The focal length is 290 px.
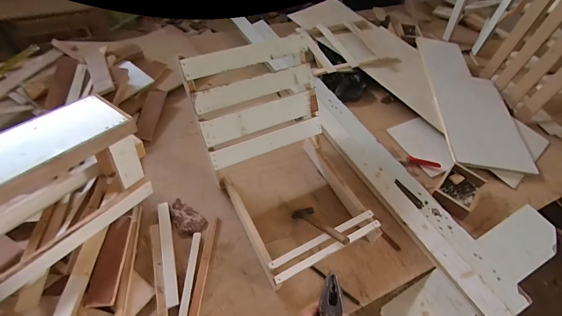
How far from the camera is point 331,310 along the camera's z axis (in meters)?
0.29

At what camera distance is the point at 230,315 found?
0.61 m

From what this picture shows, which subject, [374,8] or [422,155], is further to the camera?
[374,8]

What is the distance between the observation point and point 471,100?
118.5 cm

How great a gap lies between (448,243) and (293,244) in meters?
0.39

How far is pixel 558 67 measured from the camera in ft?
3.20

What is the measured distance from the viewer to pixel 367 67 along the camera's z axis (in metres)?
1.13

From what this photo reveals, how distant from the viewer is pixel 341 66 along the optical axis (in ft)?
3.58

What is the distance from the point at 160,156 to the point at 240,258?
39.2cm

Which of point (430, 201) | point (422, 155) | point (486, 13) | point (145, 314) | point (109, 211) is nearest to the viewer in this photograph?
point (145, 314)

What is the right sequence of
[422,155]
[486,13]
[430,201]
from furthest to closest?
[486,13], [422,155], [430,201]

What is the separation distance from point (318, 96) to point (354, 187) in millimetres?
365

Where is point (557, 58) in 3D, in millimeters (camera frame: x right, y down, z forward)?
(931, -335, 973)

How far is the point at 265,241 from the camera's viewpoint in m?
0.71

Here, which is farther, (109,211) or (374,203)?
(374,203)

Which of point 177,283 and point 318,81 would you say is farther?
point 318,81

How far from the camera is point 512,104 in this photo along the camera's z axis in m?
1.13

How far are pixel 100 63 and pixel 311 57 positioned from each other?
2.524 ft

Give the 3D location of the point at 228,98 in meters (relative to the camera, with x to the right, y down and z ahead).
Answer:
(-0.130, -0.148, 0.716)

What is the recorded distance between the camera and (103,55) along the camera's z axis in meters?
0.92

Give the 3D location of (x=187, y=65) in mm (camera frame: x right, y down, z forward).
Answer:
(-214, -210, 658)

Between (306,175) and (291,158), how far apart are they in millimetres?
74

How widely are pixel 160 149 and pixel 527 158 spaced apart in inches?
47.01
